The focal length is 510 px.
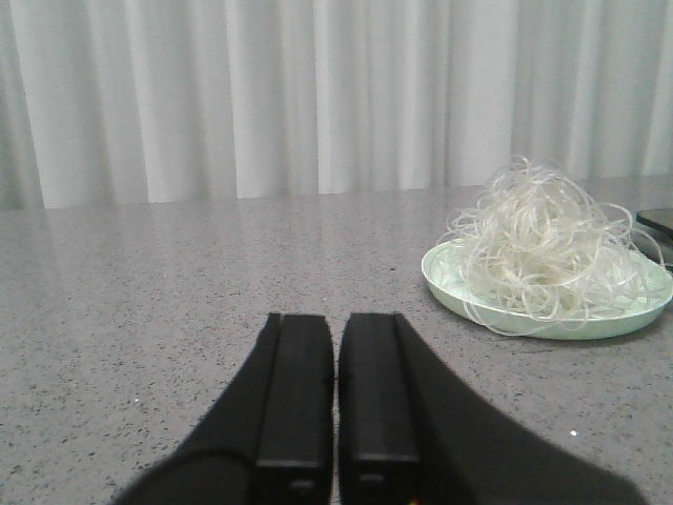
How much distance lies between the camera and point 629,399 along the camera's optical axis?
0.281 m

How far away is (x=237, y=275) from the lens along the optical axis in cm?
48.1

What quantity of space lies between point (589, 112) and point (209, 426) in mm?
861

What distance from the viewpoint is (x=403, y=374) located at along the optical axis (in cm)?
9.3

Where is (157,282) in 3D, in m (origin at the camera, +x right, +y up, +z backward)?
(-0.164, -0.049, -0.472)

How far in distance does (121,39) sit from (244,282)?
465 millimetres

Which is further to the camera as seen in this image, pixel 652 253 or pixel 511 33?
pixel 511 33

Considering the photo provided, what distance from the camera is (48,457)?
0.256 metres

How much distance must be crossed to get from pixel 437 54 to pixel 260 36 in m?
0.263

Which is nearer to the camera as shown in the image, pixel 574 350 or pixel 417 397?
pixel 417 397

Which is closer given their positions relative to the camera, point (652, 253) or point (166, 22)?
point (652, 253)

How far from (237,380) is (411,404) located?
3.0 centimetres

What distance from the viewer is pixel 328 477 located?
7.1 centimetres

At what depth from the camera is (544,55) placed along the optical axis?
79.3 centimetres

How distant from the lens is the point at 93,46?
736mm

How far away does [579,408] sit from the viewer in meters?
0.275

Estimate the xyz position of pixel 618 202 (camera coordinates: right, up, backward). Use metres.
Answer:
(0.370, 0.035, -0.683)

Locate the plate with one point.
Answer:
(449,287)
